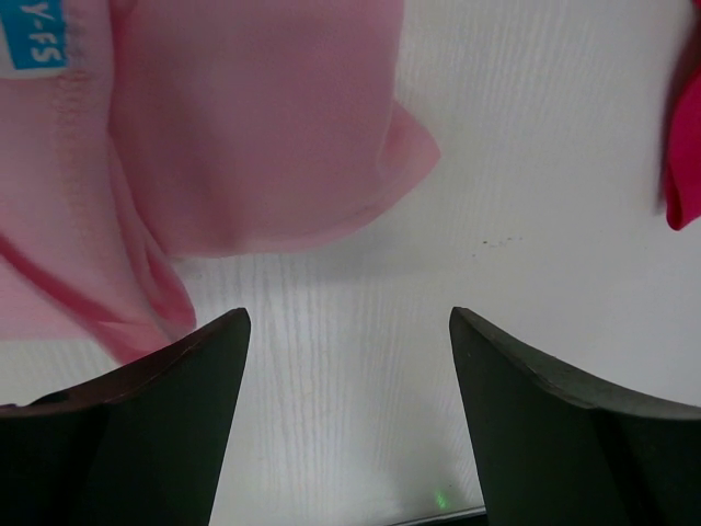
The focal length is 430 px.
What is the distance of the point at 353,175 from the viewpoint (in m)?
0.156

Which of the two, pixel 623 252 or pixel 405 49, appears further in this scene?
pixel 623 252

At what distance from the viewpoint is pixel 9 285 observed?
0.410 ft

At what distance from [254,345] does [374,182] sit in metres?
0.097

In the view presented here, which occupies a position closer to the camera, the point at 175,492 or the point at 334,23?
the point at 175,492

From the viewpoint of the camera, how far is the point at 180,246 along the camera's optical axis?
0.153 metres

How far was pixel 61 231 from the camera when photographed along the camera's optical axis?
0.124 m

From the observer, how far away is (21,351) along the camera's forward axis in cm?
17.6

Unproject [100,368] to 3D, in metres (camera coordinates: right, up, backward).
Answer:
(-0.113, -0.045, -0.190)

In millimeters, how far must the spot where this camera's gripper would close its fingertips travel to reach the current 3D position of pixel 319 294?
47

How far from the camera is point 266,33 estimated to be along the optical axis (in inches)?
4.79

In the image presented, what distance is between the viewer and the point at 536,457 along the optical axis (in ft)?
0.272

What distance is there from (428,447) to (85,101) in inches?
10.77

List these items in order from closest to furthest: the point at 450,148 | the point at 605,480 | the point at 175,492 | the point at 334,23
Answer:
the point at 605,480, the point at 175,492, the point at 334,23, the point at 450,148

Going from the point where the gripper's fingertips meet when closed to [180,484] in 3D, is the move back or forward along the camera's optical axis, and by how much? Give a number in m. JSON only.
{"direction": "back", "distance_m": 0.056}

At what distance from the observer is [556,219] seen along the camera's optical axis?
201 millimetres

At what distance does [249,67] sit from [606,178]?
16.2 cm

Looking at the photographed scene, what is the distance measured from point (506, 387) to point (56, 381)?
0.193 m

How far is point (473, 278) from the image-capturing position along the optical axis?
210 millimetres

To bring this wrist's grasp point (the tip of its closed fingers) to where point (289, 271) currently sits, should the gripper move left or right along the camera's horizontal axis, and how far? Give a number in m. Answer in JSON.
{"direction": "left", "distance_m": 0.025}

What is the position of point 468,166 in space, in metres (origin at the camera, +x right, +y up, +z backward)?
(0.047, 0.042, -0.174)

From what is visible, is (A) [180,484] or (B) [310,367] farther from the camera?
(B) [310,367]

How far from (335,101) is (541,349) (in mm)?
197

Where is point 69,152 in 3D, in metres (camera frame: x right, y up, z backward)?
(-0.077, 0.032, -0.116)

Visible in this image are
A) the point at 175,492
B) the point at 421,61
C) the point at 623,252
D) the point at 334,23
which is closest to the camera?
the point at 175,492

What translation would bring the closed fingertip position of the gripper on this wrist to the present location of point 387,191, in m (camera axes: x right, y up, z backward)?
(0.015, 0.048, -0.020)

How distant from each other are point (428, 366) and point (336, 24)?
17.9cm
